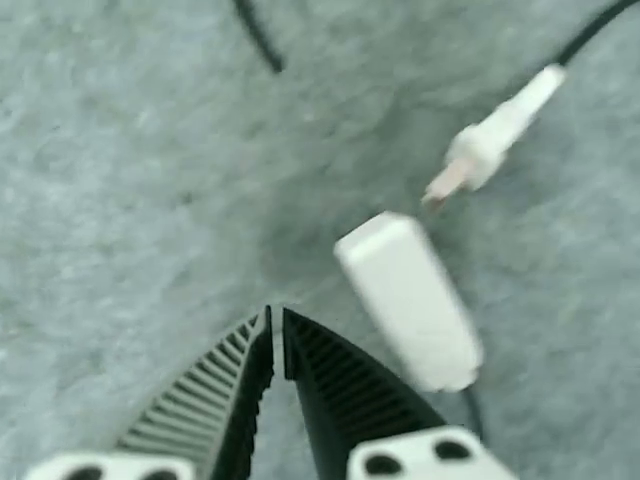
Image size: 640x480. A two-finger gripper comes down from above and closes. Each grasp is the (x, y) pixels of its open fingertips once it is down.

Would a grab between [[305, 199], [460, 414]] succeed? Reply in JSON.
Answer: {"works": true}

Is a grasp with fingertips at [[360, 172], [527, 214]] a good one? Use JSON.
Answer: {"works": false, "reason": "slips"}

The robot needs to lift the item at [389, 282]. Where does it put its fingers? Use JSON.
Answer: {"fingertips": [[343, 330], [466, 263]]}

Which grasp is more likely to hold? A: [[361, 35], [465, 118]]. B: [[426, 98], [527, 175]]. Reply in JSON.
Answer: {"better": "B", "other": "finger_hits_object"}

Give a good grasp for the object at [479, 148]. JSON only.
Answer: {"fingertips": [[436, 94], [524, 169]]}

